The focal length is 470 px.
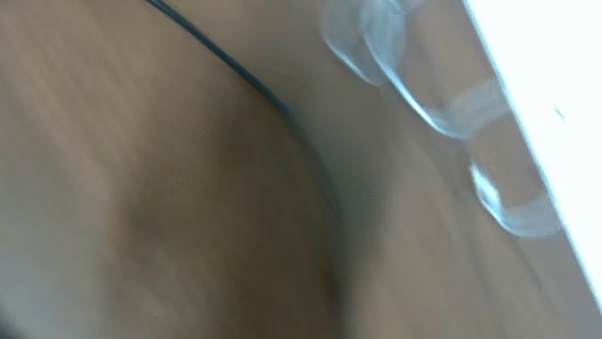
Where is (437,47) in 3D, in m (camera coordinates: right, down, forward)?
(0.107, -0.097, 0.392)

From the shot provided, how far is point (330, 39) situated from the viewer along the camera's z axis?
33.6 cm

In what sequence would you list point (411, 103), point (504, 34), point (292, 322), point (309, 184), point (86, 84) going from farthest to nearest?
point (504, 34), point (411, 103), point (309, 184), point (292, 322), point (86, 84)

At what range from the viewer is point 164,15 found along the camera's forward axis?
0.901 ft

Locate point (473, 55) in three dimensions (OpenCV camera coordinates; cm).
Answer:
(14.3, -9.5, 41.4)

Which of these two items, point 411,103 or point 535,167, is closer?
point 411,103

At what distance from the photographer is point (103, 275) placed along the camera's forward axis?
228mm

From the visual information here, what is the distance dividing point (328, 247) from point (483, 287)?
0.145m

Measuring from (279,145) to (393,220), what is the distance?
0.328 ft

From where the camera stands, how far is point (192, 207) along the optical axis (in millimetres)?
260

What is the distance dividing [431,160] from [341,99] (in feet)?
0.289

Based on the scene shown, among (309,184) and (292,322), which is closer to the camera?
(292,322)

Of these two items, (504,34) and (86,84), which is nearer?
(86,84)

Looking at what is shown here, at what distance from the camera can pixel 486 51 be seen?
0.424 metres

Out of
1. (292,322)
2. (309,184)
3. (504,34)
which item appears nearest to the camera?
(292,322)

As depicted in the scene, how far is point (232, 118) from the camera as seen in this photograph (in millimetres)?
284

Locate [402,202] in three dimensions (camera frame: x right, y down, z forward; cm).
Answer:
(7.1, 2.4, 34.1)

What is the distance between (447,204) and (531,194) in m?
0.103

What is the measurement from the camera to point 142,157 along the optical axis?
25.1 centimetres

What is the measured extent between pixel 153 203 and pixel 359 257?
139 mm

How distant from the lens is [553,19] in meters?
0.382

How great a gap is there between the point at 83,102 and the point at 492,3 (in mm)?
335

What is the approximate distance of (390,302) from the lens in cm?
31.8
